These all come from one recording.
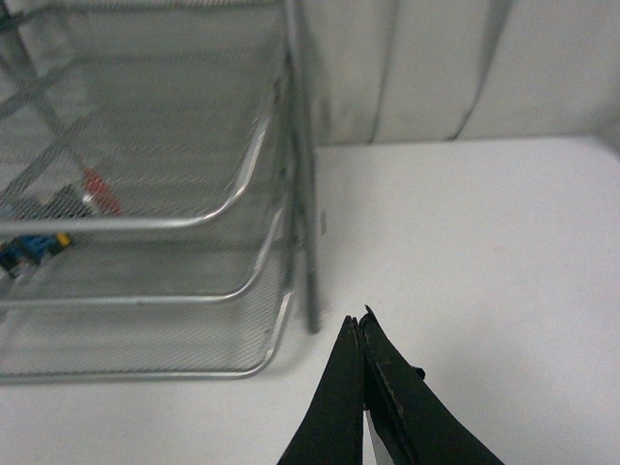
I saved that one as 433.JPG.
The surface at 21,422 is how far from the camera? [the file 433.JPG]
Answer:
28.2 centimeters
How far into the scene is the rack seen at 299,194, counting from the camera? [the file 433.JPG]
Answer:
28.8 centimeters
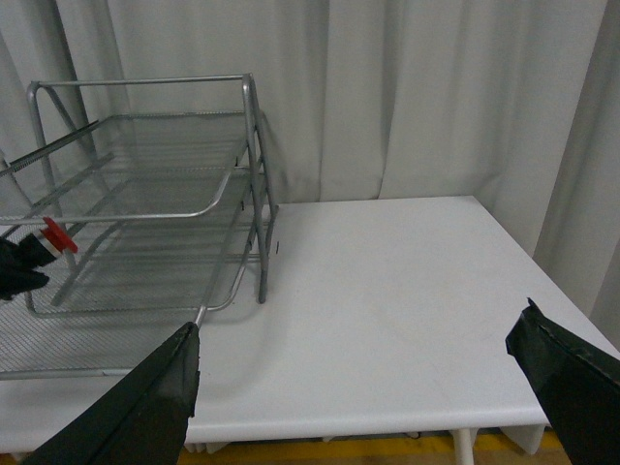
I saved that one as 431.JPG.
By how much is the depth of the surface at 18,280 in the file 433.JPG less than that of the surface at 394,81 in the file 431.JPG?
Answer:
25.6 centimeters
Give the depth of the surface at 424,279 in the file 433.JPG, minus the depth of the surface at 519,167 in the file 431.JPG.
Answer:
-31.7 centimeters
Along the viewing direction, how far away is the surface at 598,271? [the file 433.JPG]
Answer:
36.8 centimeters
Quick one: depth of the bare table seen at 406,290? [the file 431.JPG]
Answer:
52.5 centimeters
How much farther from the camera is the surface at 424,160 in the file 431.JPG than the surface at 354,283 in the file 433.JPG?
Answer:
34.4 centimeters
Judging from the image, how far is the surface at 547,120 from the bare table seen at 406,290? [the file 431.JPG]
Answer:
39.3 centimeters
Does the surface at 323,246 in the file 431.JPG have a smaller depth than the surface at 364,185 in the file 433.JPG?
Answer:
no
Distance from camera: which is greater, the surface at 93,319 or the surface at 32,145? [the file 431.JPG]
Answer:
the surface at 32,145
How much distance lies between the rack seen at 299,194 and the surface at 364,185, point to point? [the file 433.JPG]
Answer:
22.3 centimeters
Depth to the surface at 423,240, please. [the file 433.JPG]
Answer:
41.2 centimeters
